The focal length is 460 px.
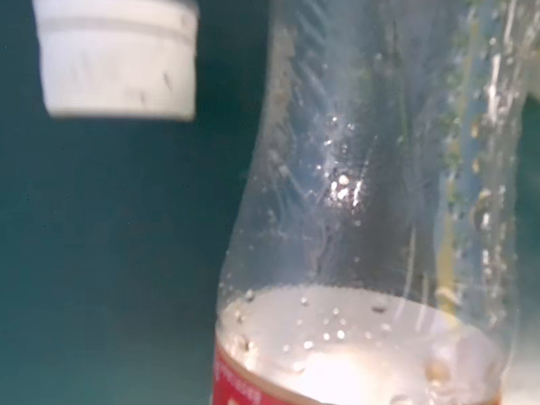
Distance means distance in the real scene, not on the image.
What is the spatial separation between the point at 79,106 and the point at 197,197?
0.153ft

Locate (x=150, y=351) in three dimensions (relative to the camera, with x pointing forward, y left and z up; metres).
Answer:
(0.144, 0.033, -0.040)

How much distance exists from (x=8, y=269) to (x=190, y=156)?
0.06 meters

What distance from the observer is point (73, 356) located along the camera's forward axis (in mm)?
149

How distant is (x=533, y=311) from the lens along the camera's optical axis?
0.398 feet

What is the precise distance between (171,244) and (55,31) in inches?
2.51

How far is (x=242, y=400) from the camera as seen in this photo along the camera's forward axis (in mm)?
78

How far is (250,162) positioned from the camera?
0.13 m

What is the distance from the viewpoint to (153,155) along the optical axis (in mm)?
136

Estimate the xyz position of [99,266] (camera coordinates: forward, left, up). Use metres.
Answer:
(0.144, 0.048, -0.017)

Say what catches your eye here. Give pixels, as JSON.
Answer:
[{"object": "red-label bottle", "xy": [367, 166]}]

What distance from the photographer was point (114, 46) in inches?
3.54

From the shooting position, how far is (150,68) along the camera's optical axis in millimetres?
93

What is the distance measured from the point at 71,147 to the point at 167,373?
67 millimetres

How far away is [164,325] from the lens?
5.61 inches
